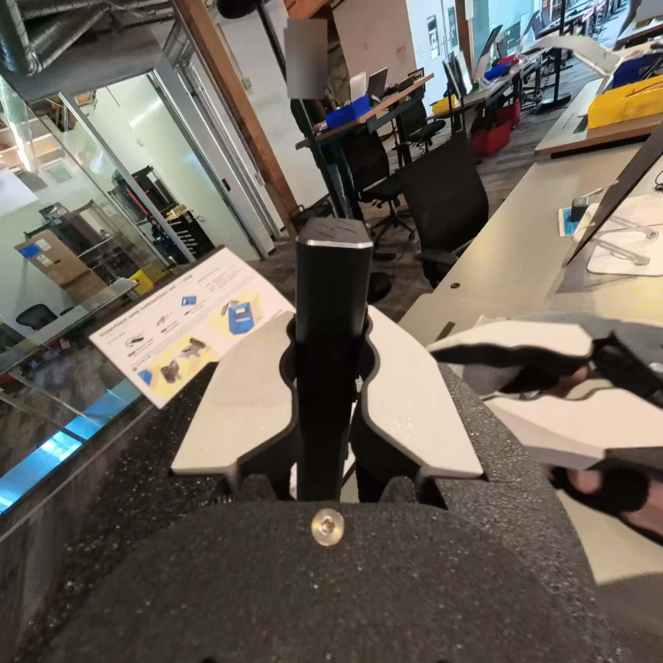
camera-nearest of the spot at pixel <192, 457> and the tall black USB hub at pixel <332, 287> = spot at pixel <192, 457>
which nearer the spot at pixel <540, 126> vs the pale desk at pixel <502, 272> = pale desk at pixel <502, 272>
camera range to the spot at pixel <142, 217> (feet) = 14.9
